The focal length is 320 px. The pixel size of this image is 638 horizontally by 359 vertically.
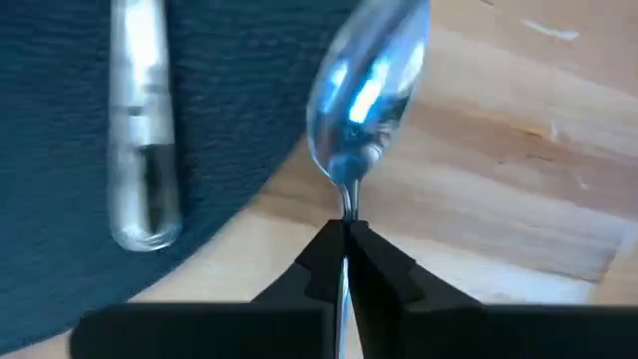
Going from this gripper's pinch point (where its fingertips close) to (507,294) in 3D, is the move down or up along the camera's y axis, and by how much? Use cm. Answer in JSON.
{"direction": "down", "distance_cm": 3.1}

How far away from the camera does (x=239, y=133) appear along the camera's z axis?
111 millimetres

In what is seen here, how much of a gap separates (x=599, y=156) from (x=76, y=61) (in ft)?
0.63

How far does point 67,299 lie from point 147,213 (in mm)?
50

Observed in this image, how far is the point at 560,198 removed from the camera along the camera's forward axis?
13.0 cm

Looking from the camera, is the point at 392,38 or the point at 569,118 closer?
the point at 392,38

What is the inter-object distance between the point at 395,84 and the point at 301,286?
71 mm

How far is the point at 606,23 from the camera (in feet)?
0.37

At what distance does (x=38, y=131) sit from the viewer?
10.6cm

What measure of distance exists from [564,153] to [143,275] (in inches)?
6.63

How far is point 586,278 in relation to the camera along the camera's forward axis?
0.14 m

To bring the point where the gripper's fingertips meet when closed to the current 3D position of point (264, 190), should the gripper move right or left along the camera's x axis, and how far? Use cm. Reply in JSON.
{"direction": "left", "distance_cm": 2.9}

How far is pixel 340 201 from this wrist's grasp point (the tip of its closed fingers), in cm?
1.6

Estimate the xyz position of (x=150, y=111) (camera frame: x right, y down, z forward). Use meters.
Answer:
(-0.054, -0.022, 0.105)

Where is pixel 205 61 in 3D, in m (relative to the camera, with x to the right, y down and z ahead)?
(-0.036, -0.038, 0.105)

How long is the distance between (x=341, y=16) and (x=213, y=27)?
4.1cm

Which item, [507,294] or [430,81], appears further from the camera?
[507,294]

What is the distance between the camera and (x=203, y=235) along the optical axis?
0.391 ft

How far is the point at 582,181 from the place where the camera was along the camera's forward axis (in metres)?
0.13

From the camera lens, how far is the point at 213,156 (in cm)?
11.3

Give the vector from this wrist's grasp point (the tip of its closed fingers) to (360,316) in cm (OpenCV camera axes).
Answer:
(0.1, 1.8, -2.2)

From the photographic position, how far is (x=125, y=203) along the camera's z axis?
113mm

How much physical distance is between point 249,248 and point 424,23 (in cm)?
9.7

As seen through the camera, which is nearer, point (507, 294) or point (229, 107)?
point (229, 107)

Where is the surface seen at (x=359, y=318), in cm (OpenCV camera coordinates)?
(1.2, 3.8, 8.9)
